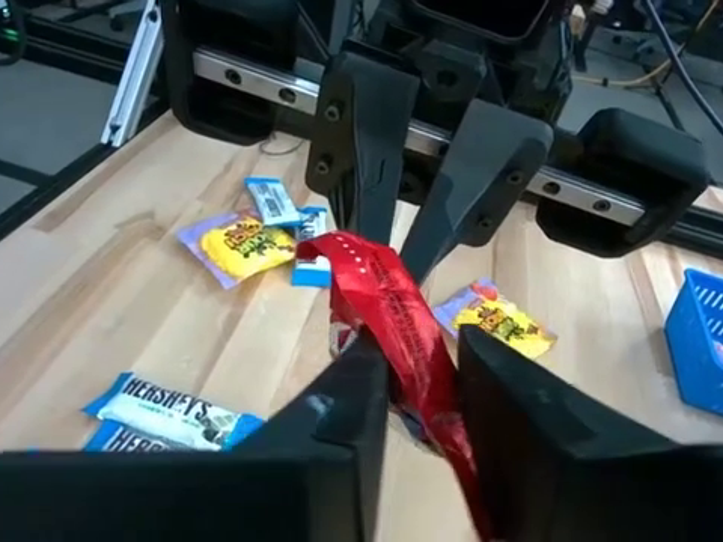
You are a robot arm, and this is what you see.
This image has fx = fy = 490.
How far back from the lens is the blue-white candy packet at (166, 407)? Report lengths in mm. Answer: 286
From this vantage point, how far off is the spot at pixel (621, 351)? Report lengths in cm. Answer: 39.8
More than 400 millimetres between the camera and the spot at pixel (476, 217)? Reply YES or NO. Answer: NO
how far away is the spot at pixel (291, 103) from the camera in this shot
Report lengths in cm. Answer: 17.5
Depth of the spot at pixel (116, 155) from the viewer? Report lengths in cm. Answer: 46.9
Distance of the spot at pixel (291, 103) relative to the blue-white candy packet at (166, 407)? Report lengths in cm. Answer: 19.7
